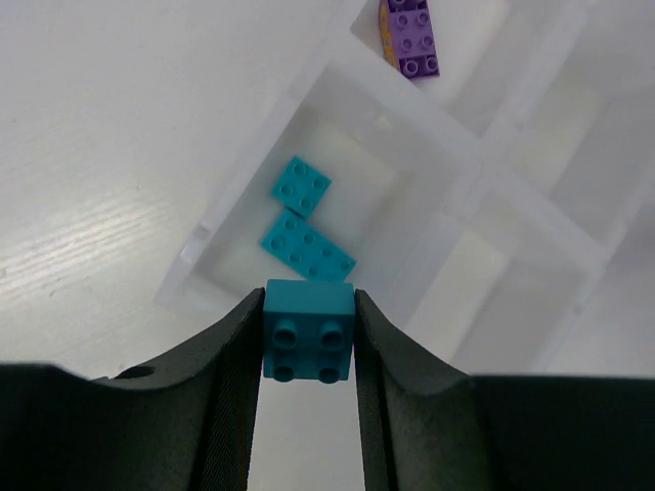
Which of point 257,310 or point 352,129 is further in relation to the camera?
point 352,129

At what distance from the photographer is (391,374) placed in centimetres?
7.4

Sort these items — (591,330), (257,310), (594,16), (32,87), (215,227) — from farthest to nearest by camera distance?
(591,330) > (594,16) > (32,87) > (215,227) > (257,310)

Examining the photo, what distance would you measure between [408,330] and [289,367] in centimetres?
20.4

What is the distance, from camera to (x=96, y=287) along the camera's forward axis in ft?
0.878

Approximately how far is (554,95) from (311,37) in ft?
0.681

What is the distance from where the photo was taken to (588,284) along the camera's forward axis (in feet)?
0.868

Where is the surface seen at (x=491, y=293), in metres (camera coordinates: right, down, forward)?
(0.138, 0.038, 0.332)

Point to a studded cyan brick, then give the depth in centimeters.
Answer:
[308,345], 13.2 centimeters

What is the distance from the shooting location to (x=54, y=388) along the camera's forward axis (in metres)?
0.037

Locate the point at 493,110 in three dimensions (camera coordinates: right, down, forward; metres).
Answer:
(0.100, -0.082, 0.238)

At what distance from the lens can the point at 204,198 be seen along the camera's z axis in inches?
10.96

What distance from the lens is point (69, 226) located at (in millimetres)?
260

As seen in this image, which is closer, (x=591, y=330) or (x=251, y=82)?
(x=251, y=82)

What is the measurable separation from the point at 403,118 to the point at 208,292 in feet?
0.513

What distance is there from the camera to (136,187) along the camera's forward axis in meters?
0.268

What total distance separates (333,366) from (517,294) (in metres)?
0.228

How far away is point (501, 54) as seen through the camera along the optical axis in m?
0.275
